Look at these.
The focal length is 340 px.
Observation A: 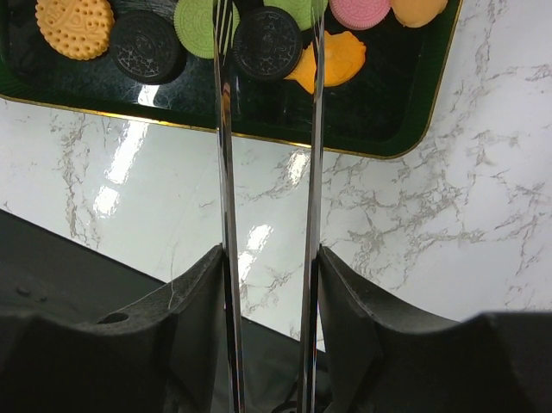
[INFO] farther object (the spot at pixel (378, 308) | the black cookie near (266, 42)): the black cookie near (266, 42)
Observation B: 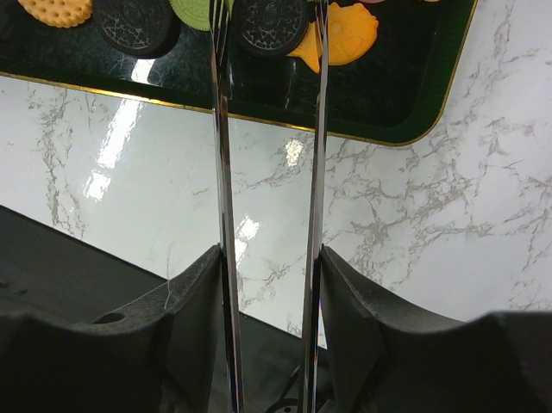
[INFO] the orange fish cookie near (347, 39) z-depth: 8.2 inches
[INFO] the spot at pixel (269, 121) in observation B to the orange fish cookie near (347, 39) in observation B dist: 2.7 inches
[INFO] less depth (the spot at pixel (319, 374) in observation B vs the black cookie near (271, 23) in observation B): the black cookie near (271, 23) in observation B
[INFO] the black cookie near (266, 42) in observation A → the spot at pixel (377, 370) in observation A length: 8.3 inches
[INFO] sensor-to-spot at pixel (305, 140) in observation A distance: 9.6 inches
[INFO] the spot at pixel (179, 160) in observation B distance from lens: 9.6 inches
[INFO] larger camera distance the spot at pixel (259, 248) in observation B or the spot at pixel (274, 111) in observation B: the spot at pixel (259, 248) in observation B
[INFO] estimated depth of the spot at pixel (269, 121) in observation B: 8.5 inches
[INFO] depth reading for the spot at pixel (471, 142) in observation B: 10.0 inches
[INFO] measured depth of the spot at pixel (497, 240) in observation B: 11.1 inches
